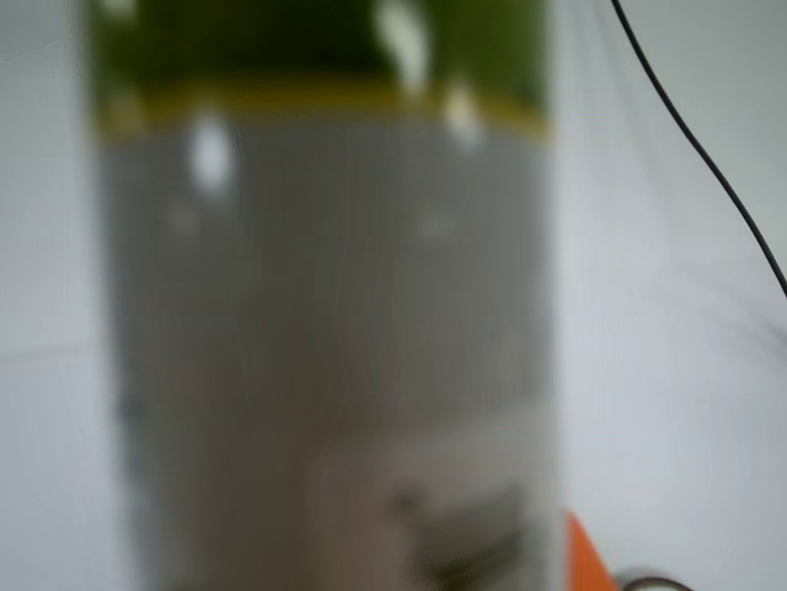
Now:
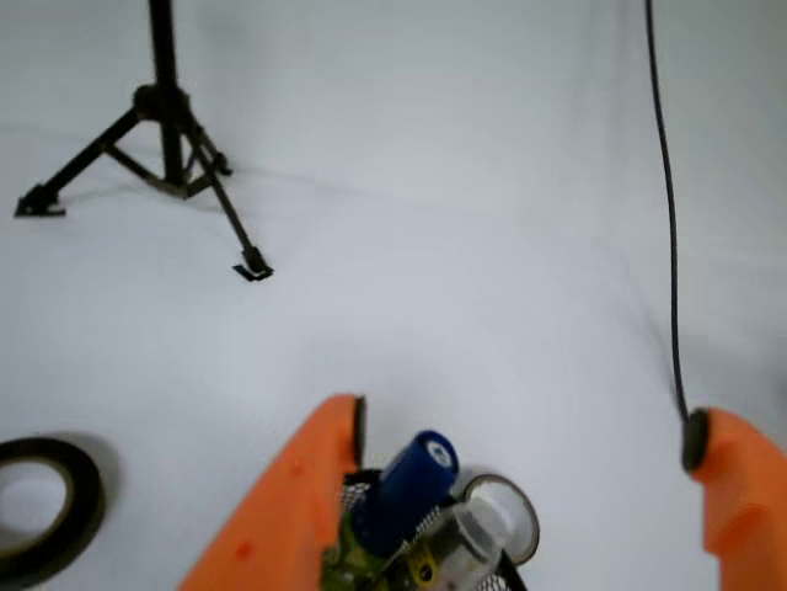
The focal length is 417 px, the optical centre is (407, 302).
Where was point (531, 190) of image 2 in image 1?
[576, 238]
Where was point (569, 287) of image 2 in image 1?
[660, 321]
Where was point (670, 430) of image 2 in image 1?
out of view
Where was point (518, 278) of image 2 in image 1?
[597, 331]
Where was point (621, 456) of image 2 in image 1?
out of view
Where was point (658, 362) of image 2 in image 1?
out of view
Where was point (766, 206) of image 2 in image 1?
out of view
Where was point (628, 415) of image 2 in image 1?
out of view
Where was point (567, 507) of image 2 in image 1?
out of view
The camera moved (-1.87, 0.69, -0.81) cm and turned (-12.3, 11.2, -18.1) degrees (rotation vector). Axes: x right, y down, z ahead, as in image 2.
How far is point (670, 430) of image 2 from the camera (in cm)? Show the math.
Match in image 1: out of view, so can't triangulate
Depth ≈ 35.4 cm
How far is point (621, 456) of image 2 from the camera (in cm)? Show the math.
Match in image 1: out of view, so can't triangulate
Depth ≈ 31.6 cm
